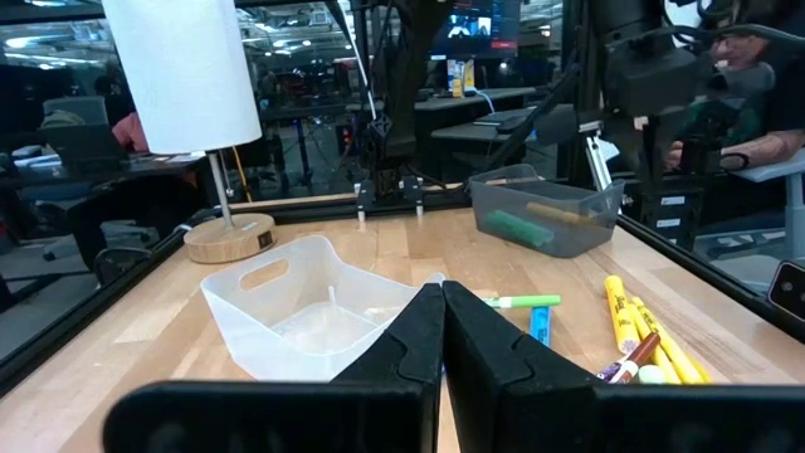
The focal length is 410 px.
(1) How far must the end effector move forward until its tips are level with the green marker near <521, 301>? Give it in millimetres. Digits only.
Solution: 268
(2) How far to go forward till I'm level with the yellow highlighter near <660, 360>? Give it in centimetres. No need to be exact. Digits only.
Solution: 18
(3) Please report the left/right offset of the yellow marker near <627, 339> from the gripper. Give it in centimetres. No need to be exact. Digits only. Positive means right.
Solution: 19
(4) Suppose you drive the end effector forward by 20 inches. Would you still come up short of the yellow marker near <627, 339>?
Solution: No.
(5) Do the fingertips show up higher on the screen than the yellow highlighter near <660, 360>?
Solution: Yes.
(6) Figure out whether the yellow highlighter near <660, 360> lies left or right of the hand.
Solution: right
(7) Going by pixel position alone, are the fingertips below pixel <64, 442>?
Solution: No.
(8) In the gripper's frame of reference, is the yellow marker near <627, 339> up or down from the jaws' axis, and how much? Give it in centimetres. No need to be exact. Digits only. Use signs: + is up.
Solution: -16
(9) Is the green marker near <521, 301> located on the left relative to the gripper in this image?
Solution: No.
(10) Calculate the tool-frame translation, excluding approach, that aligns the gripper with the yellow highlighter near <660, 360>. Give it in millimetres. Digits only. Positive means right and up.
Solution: 200, -159
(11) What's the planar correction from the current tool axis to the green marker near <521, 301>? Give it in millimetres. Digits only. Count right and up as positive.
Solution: 106, -153
